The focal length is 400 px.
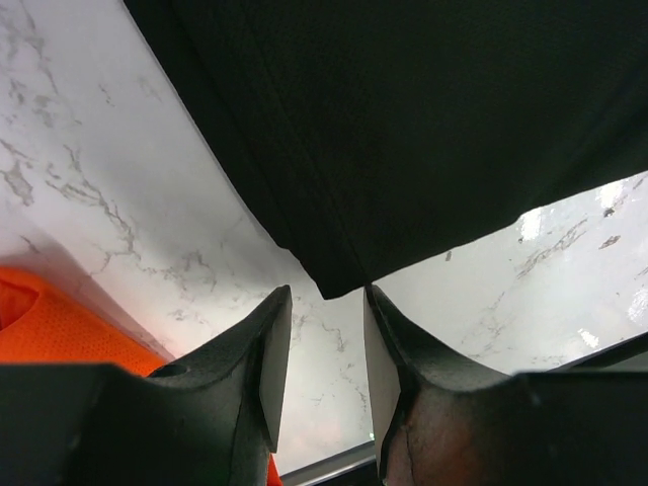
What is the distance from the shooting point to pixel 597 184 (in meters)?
0.148

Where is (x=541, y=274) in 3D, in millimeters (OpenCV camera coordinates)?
(108, 15, 201)

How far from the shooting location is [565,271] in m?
0.205

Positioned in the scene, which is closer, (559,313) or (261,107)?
(261,107)

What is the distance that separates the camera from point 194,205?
123 millimetres

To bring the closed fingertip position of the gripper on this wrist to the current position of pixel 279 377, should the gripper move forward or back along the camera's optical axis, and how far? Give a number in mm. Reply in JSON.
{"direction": "back", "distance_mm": 33}

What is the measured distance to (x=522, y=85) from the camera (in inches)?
4.65

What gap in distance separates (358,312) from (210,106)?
0.371ft

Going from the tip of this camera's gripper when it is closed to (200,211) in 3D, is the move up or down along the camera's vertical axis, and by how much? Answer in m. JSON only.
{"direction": "up", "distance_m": 0.029}

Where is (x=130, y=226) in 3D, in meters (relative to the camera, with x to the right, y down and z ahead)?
(-0.062, -0.006, 0.122)

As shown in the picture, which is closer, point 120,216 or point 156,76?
point 156,76

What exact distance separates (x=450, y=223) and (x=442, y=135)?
3.4 cm

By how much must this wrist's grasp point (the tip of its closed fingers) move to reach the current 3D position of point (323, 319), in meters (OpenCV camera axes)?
(-0.001, 0.015, 0.030)

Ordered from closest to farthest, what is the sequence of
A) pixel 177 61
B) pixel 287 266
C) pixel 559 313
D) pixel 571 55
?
pixel 177 61 < pixel 571 55 < pixel 287 266 < pixel 559 313

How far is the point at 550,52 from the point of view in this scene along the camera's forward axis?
11.3cm

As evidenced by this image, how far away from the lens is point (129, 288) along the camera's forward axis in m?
0.138

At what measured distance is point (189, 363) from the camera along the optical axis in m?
0.078

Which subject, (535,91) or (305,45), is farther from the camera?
(535,91)

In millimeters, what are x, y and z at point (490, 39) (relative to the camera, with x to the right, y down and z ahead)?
(44, -56, 107)

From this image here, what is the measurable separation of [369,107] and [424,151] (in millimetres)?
25

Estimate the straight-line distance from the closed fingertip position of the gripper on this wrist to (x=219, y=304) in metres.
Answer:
0.042

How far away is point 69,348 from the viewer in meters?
0.124

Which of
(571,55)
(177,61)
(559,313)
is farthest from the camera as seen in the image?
(559,313)

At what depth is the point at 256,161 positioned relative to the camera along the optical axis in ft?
0.380

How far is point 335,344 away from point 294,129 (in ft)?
0.386

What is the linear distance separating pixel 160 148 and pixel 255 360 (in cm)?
6.5

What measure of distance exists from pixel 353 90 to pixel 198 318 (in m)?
0.105
